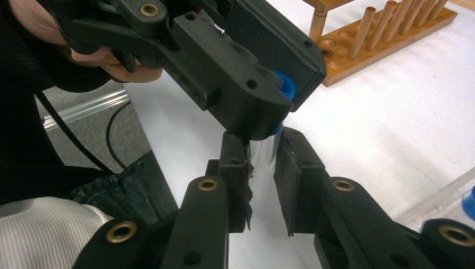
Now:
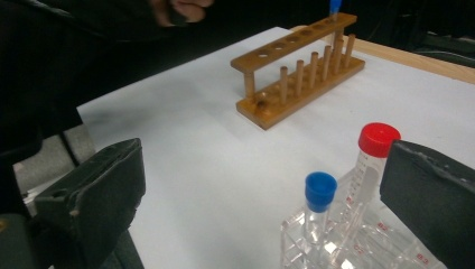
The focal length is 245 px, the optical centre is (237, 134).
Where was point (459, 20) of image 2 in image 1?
out of view
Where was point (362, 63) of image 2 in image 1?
[452, 16]
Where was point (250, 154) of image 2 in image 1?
[310, 113]
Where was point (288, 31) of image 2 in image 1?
out of view
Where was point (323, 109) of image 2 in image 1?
[398, 69]
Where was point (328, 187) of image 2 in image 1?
moved
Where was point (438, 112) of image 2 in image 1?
out of view
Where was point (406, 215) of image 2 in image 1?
on the gripper
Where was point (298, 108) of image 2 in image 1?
[368, 64]
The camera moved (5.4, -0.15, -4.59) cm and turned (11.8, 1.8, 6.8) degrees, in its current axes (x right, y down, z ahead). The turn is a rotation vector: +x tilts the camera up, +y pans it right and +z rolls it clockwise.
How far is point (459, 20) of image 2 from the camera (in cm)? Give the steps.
In image 1: out of view, so can't triangulate
Estimated depth ~ 167.9 cm
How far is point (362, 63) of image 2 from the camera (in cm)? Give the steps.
In image 1: (452, 16)
Lens distortion: small
Without the rotation = (452, 16) rotated by (-11.8, -1.8, -6.8) degrees = (412, 54)
Shift in x = 412 - 362 = 50 px
Pixels from centre = 412 - 237 = 175 px
Depth = (focal length * move right - pixels from centre * move ahead) / shift = (245 * 5.4 - 175 * (-4.59)) / 50 = (1323 - (-803.25)) / 50 = 2126.25 / 50 = 42.5 cm
